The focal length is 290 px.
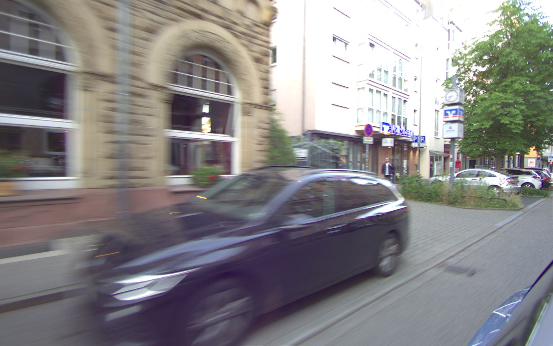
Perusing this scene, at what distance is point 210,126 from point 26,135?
5283 mm

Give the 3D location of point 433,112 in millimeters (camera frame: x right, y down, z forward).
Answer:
(13975, -4741, 24843)

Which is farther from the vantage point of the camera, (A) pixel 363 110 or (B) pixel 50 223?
(A) pixel 363 110

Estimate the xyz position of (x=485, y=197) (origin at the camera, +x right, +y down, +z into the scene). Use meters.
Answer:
(7.95, 1.02, 10.71)

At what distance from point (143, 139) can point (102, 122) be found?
71 cm

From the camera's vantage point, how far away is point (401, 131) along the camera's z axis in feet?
64.1

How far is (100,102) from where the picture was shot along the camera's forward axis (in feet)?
16.1

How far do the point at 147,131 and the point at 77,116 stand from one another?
1.11m

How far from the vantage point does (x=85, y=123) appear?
189 inches

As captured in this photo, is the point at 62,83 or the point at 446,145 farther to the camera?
the point at 446,145

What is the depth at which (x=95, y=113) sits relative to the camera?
4850 millimetres

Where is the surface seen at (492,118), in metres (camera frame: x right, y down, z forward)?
(11.84, -2.68, 15.42)

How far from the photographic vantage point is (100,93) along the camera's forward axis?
4890mm

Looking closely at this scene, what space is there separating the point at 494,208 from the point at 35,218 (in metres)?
13.1

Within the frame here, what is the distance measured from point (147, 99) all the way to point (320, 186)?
3.73m

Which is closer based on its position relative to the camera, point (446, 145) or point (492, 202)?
point (492, 202)

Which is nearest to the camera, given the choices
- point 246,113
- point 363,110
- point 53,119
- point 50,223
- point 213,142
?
point 50,223

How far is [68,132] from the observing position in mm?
5104

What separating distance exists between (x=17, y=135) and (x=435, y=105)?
27840mm

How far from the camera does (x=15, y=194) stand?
4259 millimetres

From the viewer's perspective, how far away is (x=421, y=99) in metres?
25.1

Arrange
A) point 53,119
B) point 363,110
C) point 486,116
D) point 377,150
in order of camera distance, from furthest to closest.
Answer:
point 377,150 > point 363,110 > point 486,116 > point 53,119

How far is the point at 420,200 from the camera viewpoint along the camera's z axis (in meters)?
11.7
